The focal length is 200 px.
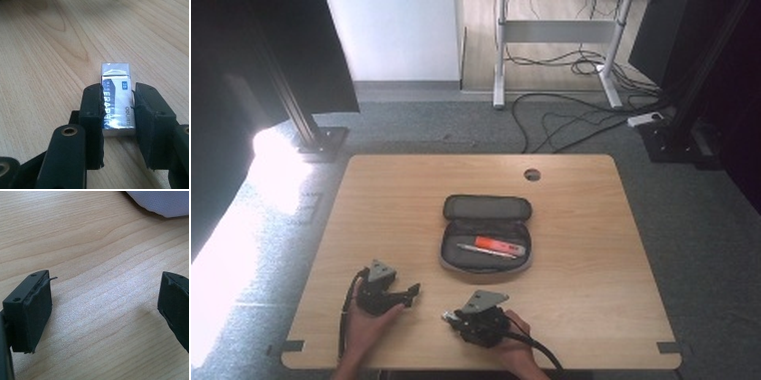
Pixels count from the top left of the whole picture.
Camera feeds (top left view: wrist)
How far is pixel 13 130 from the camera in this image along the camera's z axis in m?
0.121

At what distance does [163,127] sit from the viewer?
0.070 meters

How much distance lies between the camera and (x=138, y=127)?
3.33 inches

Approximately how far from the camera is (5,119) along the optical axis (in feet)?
0.411

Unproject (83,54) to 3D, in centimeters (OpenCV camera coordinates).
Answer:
(-0.8, -2.9, 14.3)

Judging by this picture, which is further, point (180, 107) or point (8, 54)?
point (8, 54)

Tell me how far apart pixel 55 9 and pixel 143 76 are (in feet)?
0.352

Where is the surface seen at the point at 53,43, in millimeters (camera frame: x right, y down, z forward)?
(-32, -40, 154)

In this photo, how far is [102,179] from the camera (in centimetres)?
9.8

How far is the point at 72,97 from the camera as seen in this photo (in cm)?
12.6

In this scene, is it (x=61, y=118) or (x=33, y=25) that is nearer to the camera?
(x=61, y=118)

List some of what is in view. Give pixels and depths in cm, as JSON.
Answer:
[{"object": "table", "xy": [23, 70], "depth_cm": 14.5}, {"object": "eraser", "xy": [118, 98], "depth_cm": 9.1}]

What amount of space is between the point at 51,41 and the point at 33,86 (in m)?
0.043

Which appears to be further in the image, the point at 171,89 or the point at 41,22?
the point at 41,22

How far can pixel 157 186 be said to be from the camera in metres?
0.093

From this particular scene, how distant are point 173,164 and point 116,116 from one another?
0.029 metres

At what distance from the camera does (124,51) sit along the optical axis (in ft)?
0.456

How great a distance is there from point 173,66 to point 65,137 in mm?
92
